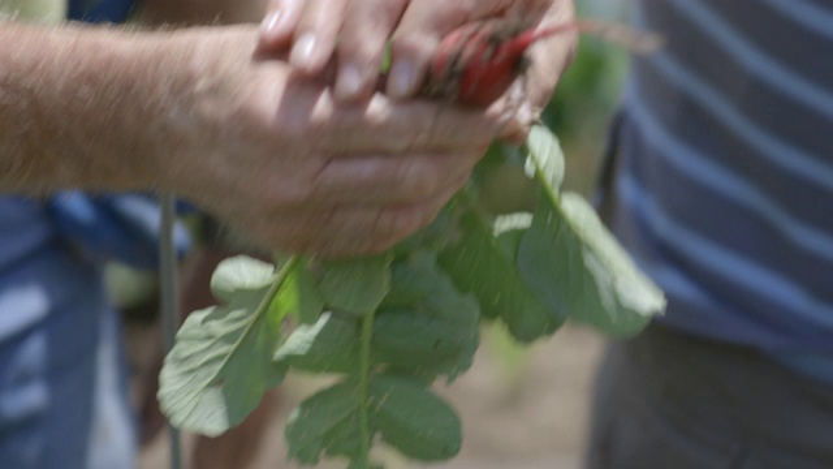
### Planning a pinch grasp: is the red radish at pixel (505, 55) narrower than the 1.1 cm finger gap?
no

### How long is the red radish at pixel (505, 55) in actual size? Roughly is fine.
around 8 cm

